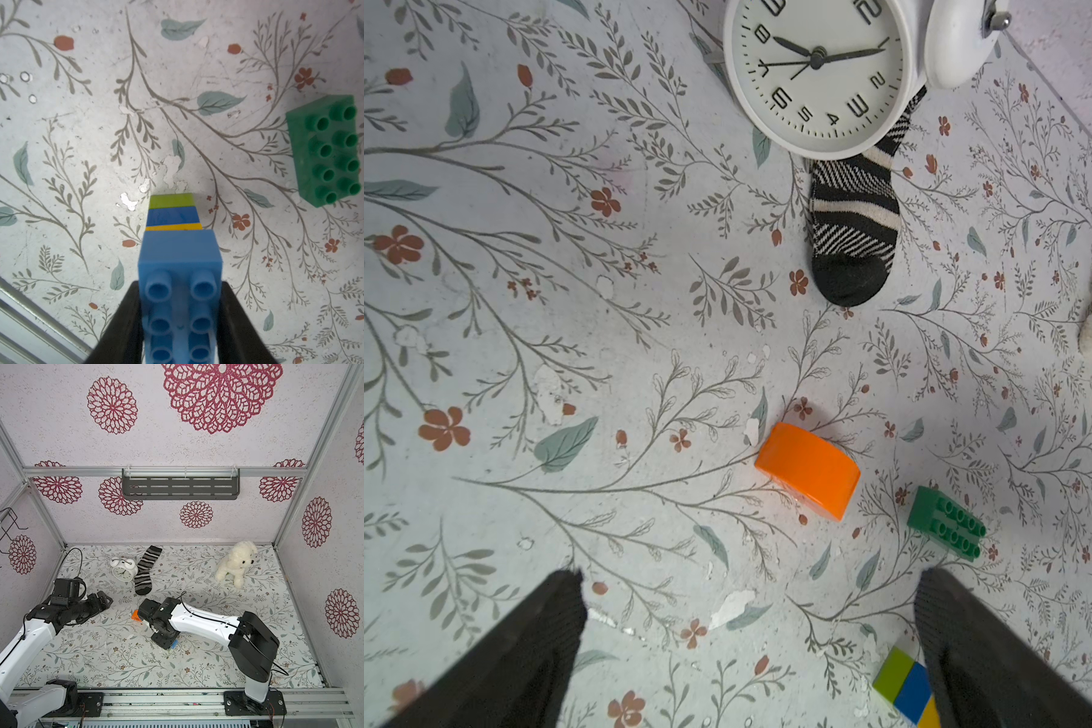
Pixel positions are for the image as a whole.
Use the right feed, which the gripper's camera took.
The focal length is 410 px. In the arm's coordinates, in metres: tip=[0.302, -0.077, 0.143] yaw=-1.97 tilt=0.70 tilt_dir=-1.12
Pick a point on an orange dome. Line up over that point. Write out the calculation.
Orange dome: pixel (808, 470)
Going straight down, the gripper lands at: (632, 473)
Offset right in the picture ≈ 0.091 m
Offset up in the picture ≈ -0.002 m
Picture right, in the arm's axes = (cos(yaw), sin(yaw)) = (cos(-1.97), sin(-1.97)) = (-0.389, -0.921)
Picture up, in the arm's axes = (-sin(yaw), cos(yaw)) = (0.921, -0.389)
Move = offset right * picture right + offset up * picture up = 0.091 * (-0.389, -0.921) + (-0.002) * (0.921, -0.389) = (-0.037, -0.083) m
Goal = tip + move = (0.302, -0.077) + (-0.037, -0.083) = (0.265, -0.160) m
Distance to move = sqrt((-0.037)^2 + (-0.083)^2) = 0.091 m
Lined up before the move (within 0.02 m)? 0.091 >= 0.02, so no
